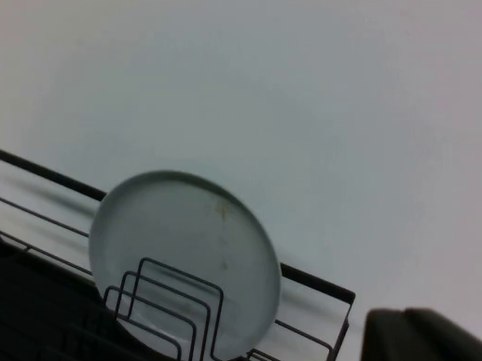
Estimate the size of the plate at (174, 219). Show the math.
Real size ≈ 19.3 cm
Edge pixels: (122, 184), (249, 350)
Size in the image = √((249 - 122)² + (350 - 184)²) = 209 px
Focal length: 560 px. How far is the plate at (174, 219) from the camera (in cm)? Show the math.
Depth = focal length · real size / size in the image = 560 · 19.3 / 209 = 51.7 cm
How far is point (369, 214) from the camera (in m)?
0.54
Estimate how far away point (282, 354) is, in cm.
59.4
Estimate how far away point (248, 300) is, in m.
0.52
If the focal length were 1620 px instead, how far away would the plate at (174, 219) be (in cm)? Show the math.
Depth = focal length · real size / size in the image = 1620 · 19.3 / 209 = 149.6 cm
